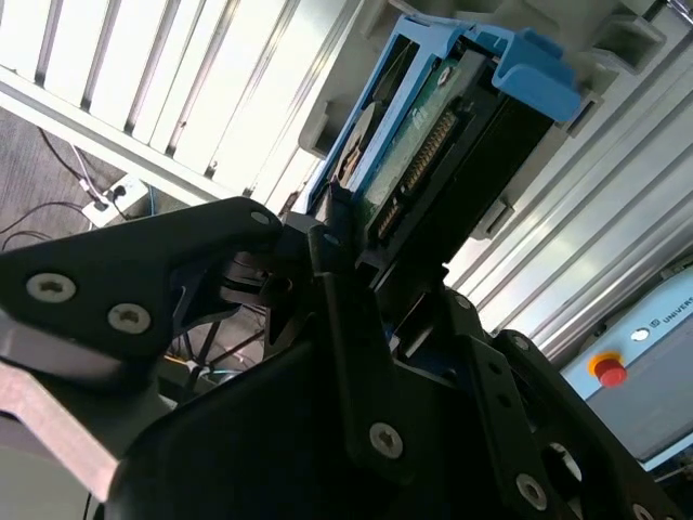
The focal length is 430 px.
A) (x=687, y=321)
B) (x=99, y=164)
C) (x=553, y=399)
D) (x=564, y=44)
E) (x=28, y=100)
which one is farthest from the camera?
(x=99, y=164)

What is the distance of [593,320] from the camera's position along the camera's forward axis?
1.591ft

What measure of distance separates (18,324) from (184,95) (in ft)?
1.184

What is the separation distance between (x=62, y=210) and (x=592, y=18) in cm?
152.6

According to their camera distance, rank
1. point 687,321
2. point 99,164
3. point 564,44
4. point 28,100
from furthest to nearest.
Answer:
point 99,164 > point 687,321 > point 28,100 > point 564,44

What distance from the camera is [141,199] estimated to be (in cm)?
132.4

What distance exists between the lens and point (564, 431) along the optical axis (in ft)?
0.322

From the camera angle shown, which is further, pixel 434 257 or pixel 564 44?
pixel 564 44

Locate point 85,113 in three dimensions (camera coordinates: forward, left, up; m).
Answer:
(0.382, 0.233, 0.130)

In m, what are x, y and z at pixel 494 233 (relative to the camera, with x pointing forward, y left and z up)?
(0.400, -0.140, 0.023)

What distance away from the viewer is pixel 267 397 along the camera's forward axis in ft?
0.233

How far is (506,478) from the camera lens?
69 mm

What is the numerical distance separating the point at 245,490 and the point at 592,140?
0.424 meters

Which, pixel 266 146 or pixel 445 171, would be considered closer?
pixel 445 171

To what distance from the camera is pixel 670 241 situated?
0.432 metres

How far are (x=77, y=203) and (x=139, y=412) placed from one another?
1.544 metres

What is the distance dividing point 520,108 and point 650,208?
0.405m

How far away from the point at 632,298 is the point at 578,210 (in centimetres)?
13.4

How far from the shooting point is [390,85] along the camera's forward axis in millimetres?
178

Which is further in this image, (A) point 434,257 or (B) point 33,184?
(B) point 33,184

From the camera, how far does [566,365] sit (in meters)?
0.489

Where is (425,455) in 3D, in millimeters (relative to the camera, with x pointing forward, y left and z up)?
(73, -14, -34)

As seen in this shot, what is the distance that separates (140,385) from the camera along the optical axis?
0.220 feet
